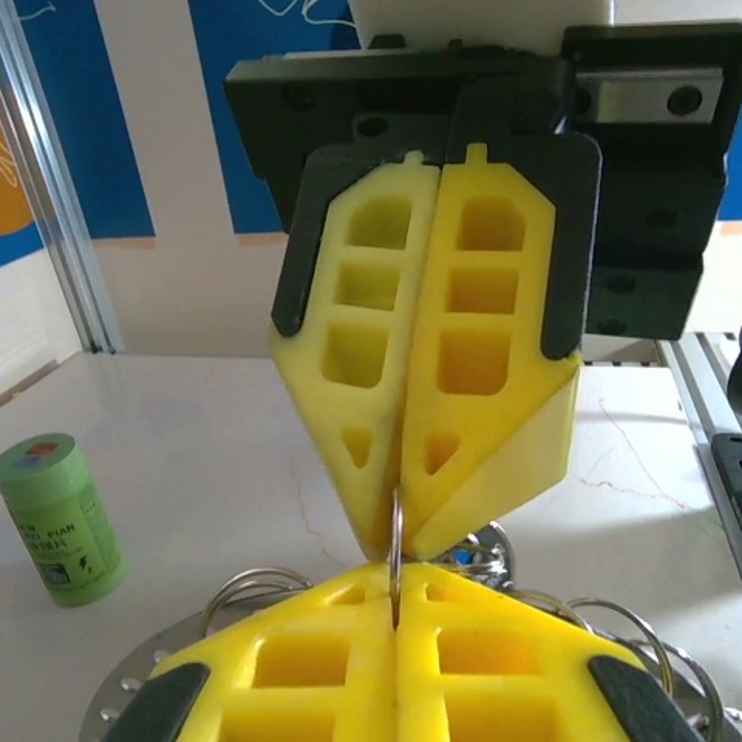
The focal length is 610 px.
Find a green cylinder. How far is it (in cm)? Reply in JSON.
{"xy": [42, 475], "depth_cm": 35.8}
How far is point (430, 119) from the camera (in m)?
0.116
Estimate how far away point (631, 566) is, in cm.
38.7
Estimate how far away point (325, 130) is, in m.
0.128
